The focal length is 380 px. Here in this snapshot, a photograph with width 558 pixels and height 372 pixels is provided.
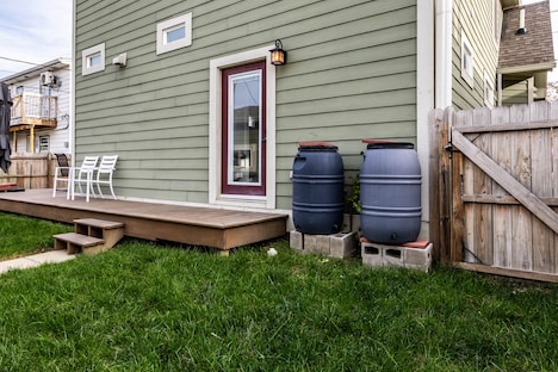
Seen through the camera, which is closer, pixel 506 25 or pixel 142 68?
pixel 142 68

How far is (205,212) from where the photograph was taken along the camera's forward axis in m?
4.42

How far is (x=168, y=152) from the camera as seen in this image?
5.49 m

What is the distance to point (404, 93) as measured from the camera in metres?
3.58

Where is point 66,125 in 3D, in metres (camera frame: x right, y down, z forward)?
(-8.40, -2.37, 14.25)

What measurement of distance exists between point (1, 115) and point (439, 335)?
8.56 meters

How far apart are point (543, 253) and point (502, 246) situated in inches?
9.8

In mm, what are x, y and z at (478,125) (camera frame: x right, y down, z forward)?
(1589, -489, 3207)

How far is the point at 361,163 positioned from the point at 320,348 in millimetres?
2103

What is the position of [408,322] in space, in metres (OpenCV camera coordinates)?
(0.69, 0.73, 2.16)

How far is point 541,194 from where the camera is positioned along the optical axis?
298cm

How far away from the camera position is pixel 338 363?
5.70 feet

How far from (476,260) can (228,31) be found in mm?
3722

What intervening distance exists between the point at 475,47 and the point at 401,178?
3314mm

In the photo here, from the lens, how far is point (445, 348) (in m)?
1.94

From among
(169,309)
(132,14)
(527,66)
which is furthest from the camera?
(527,66)

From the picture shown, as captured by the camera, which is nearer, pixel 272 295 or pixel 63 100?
pixel 272 295

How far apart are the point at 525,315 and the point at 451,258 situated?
39.4 inches

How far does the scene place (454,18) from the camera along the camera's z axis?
13.1ft

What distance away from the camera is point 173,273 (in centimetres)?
294

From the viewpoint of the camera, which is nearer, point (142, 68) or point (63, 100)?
point (142, 68)

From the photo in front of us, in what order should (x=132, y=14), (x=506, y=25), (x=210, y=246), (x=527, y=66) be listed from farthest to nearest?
(x=506, y=25)
(x=527, y=66)
(x=132, y=14)
(x=210, y=246)

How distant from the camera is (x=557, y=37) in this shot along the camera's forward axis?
17.4 m
